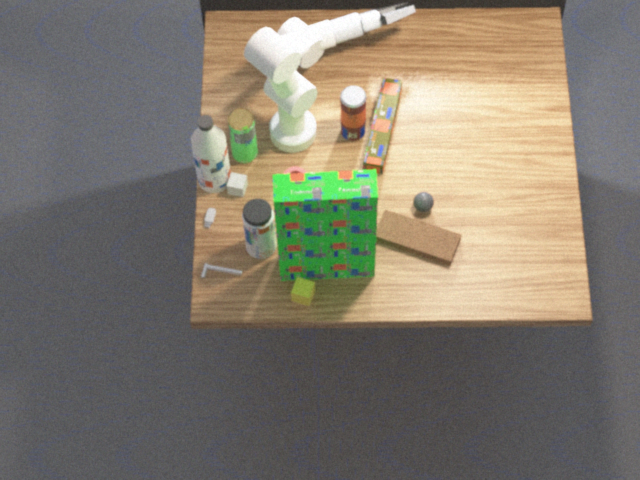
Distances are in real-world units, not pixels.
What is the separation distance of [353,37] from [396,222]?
0.43m

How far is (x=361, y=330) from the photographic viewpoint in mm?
3418

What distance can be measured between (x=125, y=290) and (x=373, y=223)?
1.10 meters

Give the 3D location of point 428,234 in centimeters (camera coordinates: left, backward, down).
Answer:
(-21.8, -278.0, -1.1)

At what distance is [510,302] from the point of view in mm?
2727

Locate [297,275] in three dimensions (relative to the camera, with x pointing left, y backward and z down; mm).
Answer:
(45, -2740, 70)

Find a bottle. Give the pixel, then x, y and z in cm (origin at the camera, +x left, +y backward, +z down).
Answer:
[210,156], at (21.7, -273.4, -16.5)

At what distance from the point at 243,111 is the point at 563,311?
75.3cm

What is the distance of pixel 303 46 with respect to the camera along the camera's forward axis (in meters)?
2.81

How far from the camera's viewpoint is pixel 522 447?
3266mm

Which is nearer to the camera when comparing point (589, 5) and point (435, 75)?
point (435, 75)

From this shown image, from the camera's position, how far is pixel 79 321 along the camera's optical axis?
3.44m

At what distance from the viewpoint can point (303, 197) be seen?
2.48 m

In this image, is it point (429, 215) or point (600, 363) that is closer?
point (429, 215)

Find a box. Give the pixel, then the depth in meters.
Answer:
[326, 224], 2.563 meters

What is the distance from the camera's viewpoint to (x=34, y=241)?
3554 mm

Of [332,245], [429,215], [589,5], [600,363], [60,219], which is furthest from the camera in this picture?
[589,5]

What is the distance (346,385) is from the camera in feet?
10.99

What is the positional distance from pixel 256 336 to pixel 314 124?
72.3 cm
